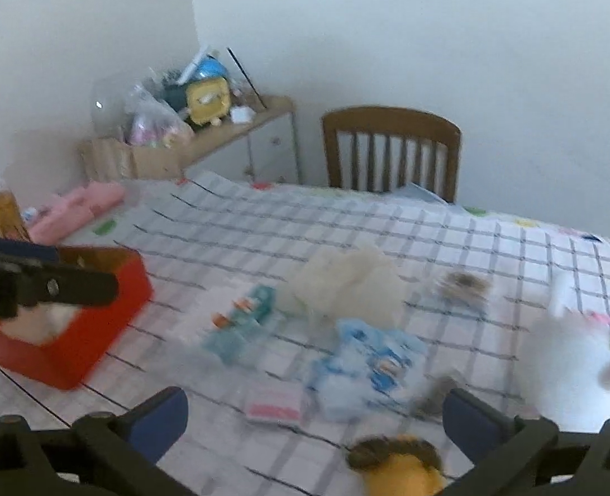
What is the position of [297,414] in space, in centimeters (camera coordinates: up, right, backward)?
(-13.4, -0.7, -31.7)

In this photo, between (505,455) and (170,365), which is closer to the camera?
(505,455)

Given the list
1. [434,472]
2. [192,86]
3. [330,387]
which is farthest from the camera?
[192,86]

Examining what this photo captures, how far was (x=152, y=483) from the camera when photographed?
0.194 ft

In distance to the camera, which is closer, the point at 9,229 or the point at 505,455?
the point at 505,455

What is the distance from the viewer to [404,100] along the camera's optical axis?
1.209 meters

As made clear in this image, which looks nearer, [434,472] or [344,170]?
[434,472]

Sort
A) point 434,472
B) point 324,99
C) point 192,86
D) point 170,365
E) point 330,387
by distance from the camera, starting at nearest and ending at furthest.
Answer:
point 434,472 < point 330,387 < point 170,365 < point 192,86 < point 324,99

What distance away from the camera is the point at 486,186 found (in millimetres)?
1229

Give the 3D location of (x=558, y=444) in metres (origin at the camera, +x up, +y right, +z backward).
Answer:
(-0.041, 0.056, -0.071)

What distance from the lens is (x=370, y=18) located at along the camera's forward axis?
1119 mm

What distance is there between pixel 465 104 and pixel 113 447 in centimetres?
127.7

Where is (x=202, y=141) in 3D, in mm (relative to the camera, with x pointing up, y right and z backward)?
(284, -269, -1051)

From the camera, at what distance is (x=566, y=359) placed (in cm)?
24.9

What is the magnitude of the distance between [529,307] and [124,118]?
38.24 inches

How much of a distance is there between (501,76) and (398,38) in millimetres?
325

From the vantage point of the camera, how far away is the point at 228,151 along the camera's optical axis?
106.1 cm

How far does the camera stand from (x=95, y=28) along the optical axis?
94.8 cm

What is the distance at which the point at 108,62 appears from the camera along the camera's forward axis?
3.347ft

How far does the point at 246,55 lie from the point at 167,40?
28.0cm

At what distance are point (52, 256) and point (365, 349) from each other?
27.3cm

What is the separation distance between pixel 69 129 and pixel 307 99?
2.477 feet

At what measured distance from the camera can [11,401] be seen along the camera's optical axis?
1.155ft
